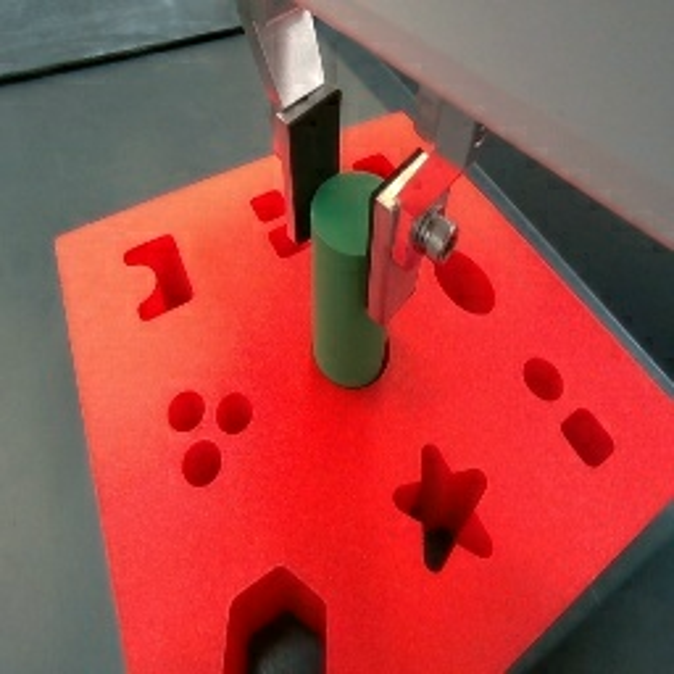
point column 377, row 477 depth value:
16.1 cm
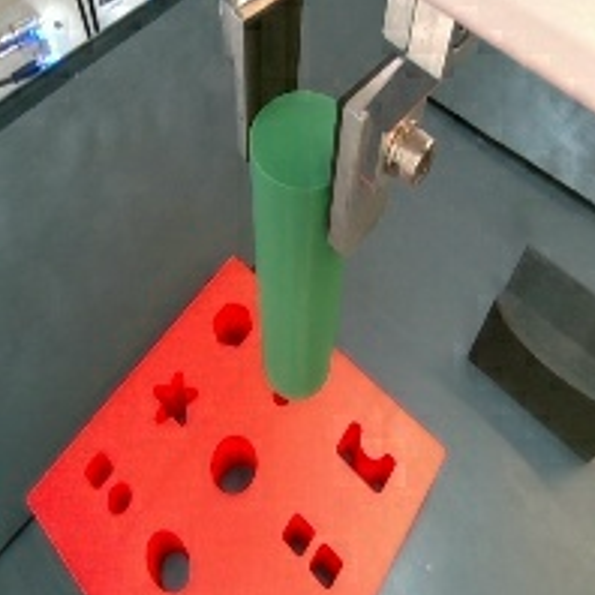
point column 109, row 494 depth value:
35.5 cm
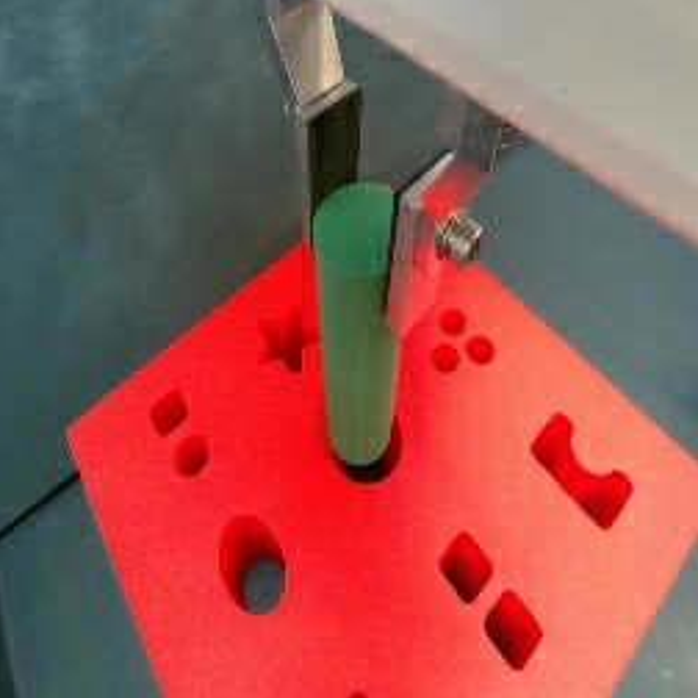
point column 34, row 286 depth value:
24.3 cm
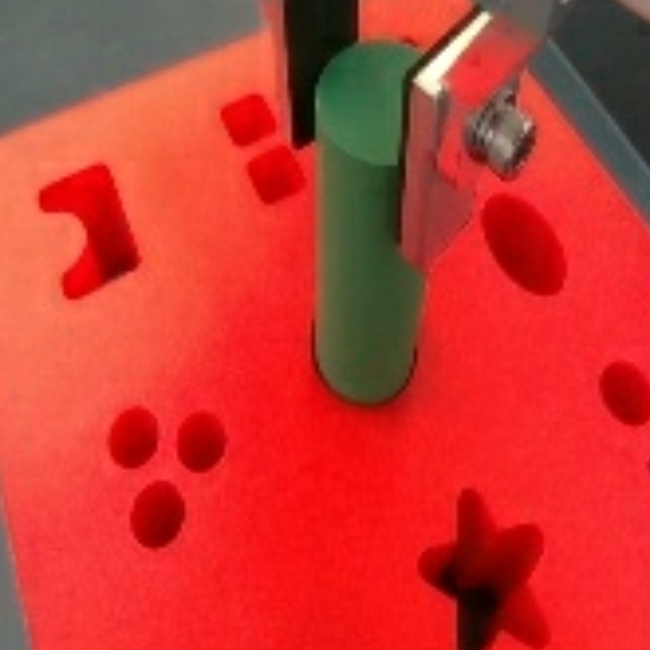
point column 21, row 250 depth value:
21.3 cm
